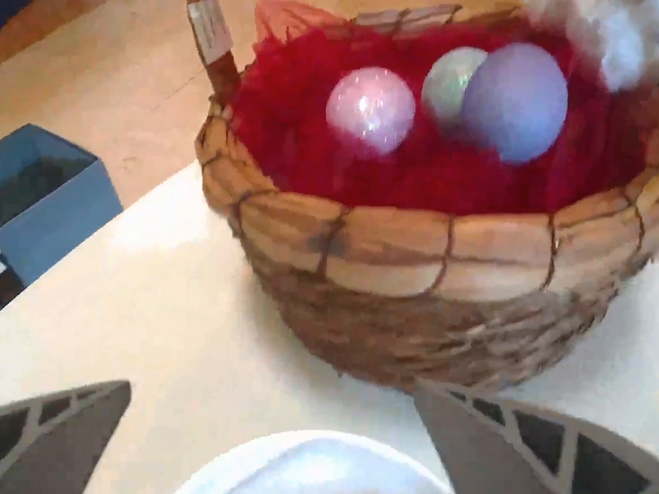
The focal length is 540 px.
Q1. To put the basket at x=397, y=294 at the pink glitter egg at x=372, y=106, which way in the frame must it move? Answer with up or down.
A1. up

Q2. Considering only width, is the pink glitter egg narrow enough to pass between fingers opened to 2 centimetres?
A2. No

